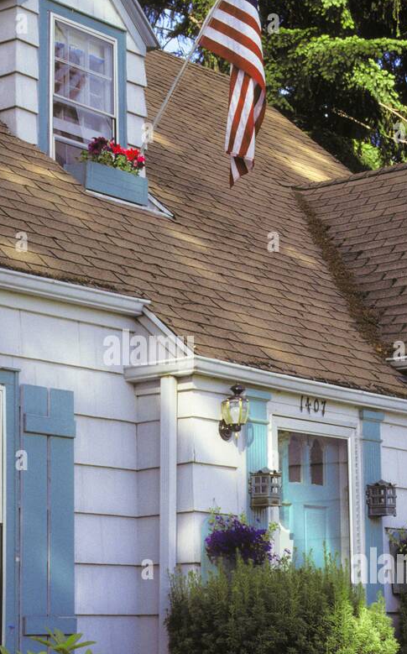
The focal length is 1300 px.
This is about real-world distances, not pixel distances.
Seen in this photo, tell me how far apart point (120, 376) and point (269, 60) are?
1196 cm

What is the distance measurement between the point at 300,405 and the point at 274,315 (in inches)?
41.1

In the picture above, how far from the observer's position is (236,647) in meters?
7.20

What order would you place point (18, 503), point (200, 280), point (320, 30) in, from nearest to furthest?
1. point (18, 503)
2. point (200, 280)
3. point (320, 30)

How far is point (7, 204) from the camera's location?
26.8 feet

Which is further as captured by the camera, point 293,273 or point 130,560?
point 293,273

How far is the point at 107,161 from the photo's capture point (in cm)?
962

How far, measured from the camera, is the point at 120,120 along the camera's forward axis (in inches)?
397

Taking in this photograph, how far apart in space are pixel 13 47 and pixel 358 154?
11.1 metres

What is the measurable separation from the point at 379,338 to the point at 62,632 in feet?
15.4

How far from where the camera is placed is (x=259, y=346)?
8849mm

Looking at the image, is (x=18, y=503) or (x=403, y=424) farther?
(x=403, y=424)

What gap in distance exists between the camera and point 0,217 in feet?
26.0

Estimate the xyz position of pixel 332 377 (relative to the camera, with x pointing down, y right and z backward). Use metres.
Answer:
(0.36, 0.92, -9.27)

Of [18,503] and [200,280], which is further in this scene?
[200,280]

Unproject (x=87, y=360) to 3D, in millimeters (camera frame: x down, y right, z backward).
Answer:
(202, -699, -7817)

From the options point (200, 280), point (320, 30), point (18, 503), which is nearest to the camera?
point (18, 503)

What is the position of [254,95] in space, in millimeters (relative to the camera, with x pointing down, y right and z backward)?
(-1791, 394, -10174)

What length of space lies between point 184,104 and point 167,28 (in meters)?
7.92

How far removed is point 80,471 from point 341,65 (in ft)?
40.3

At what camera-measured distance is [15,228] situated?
7912 mm

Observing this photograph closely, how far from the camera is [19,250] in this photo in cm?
765

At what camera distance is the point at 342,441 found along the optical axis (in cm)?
938
